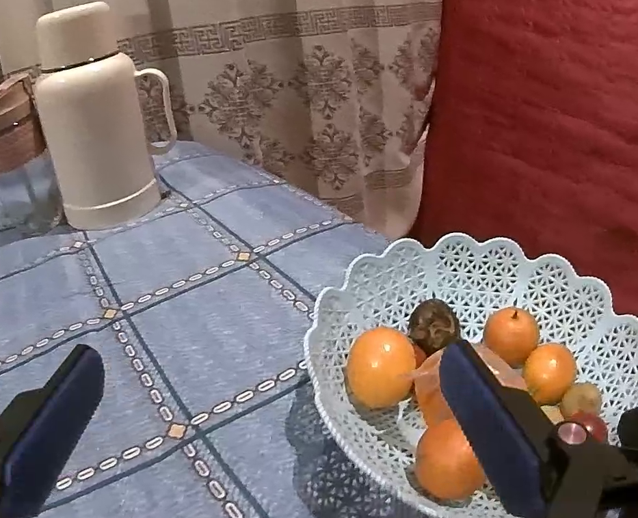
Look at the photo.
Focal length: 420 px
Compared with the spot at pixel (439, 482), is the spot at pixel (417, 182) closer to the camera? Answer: no
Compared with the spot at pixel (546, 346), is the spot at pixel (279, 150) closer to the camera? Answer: no
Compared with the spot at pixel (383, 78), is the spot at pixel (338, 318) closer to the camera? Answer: yes
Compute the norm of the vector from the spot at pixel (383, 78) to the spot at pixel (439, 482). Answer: 0.887 m
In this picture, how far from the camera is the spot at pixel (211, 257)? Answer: 0.370 m
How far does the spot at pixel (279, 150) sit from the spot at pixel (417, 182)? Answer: 0.432 m
